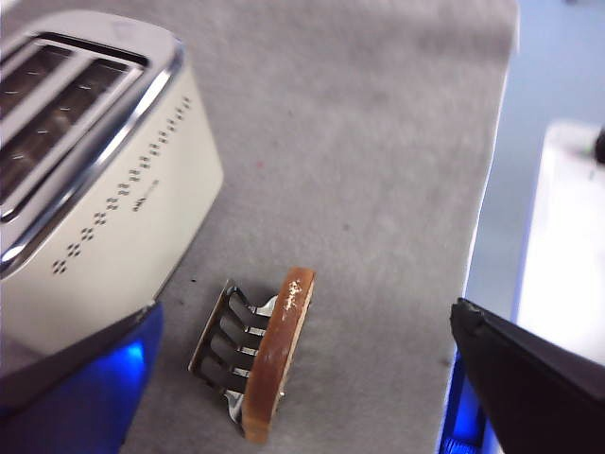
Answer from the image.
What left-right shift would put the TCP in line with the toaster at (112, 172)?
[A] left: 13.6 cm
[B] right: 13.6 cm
A
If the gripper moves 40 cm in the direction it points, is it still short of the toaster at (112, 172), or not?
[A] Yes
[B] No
B
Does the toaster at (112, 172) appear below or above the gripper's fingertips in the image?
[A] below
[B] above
B
